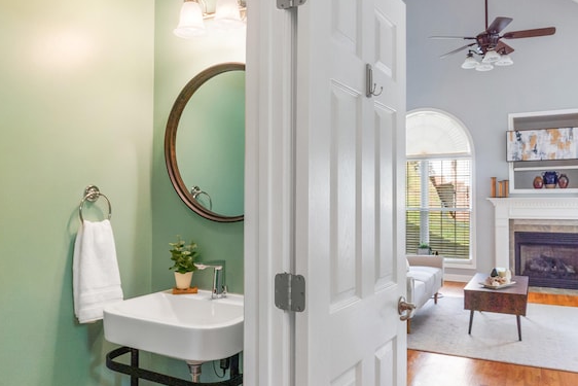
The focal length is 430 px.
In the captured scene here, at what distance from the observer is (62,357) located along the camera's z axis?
5.53ft

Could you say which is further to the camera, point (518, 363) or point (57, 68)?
point (518, 363)

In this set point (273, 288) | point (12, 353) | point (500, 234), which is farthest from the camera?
point (500, 234)

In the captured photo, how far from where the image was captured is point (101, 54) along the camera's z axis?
1.84 m

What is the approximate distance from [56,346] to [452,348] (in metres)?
3.08

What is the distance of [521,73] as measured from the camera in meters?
6.21

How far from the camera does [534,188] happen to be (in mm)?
6146

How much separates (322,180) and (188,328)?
65cm

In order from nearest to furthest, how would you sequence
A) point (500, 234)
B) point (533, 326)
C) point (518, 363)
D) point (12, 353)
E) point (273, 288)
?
point (273, 288) → point (12, 353) → point (518, 363) → point (533, 326) → point (500, 234)

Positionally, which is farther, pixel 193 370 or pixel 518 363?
pixel 518 363

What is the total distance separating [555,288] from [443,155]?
251cm

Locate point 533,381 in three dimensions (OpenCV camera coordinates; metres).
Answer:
(1.71, 1.32, 2.93)

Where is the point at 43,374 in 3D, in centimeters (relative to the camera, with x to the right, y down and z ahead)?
(-92, 68, 162)

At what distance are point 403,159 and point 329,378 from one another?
0.89m

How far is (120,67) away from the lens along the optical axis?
6.29 feet

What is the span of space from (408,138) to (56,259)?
6.31m

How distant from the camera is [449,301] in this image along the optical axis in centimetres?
532

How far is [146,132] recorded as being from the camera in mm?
2033

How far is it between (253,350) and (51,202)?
41.2 inches

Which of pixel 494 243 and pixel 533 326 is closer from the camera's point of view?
pixel 533 326

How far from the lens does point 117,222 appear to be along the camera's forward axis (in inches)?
74.8

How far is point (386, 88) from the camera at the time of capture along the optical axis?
1513mm

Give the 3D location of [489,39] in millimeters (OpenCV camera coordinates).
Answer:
(2035, -1558, 4310)
